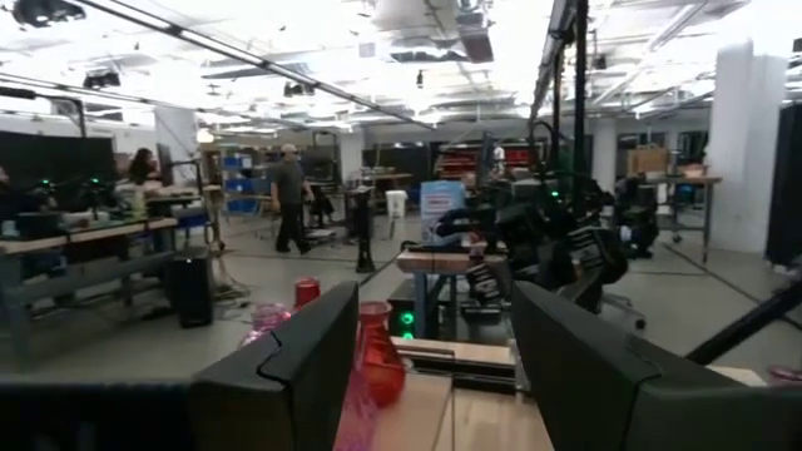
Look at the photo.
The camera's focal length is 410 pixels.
The red vase near (x=382, y=363) lies roughly 33.7 cm from the fingertips.
